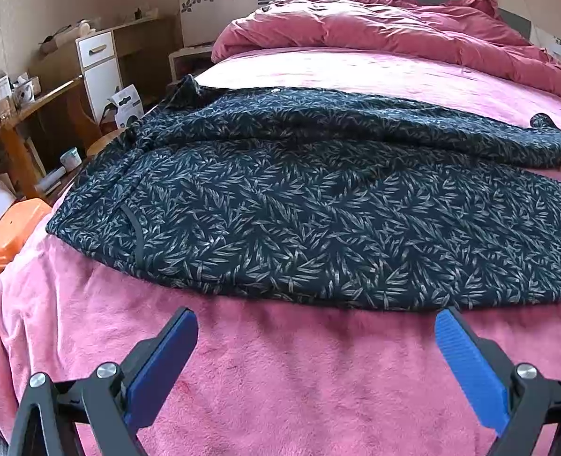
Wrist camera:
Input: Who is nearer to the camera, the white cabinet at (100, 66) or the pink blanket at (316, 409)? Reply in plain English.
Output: Of the white cabinet at (100, 66) and the pink blanket at (316, 409), nearest the camera position is the pink blanket.
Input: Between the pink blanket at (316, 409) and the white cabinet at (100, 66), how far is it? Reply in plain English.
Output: Measured in 3D, the distance from the white cabinet at (100, 66) to the pink blanket at (316, 409) is 1.655 m.
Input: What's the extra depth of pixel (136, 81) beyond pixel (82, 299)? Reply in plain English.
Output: Seen from the camera, pixel (136, 81) lies further off than pixel (82, 299) by about 1.376 m.
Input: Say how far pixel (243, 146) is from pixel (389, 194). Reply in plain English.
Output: The distance separating pixel (243, 146) and pixel (389, 194) is roughly 0.171 m.
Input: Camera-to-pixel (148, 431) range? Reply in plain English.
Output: In camera coordinates, pixel (148, 431) has a depth of 0.124 m.
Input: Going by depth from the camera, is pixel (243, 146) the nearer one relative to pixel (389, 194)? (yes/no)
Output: No
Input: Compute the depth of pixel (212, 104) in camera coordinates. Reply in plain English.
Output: Seen from the camera, pixel (212, 104) lies at a depth of 0.447 m.
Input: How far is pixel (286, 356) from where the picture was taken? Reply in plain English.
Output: Pixel (286, 356) appears at a camera distance of 0.162 m.
